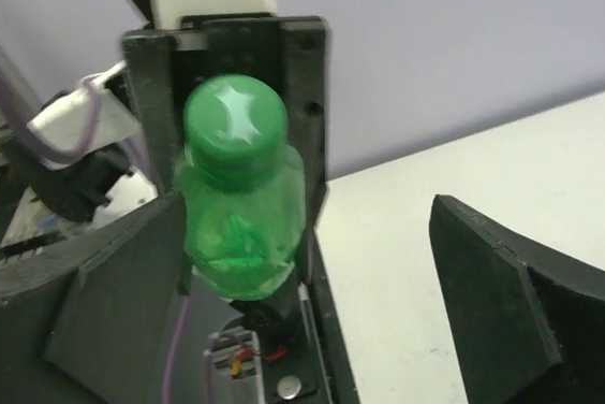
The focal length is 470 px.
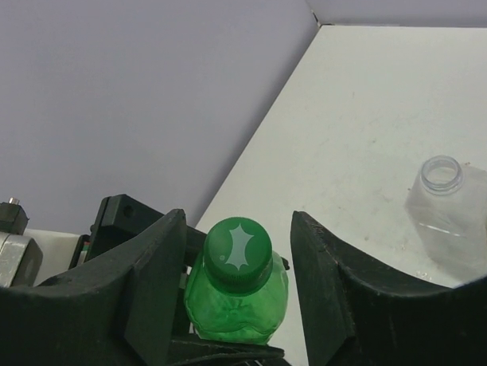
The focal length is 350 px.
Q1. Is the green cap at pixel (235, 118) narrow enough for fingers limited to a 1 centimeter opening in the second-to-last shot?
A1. no

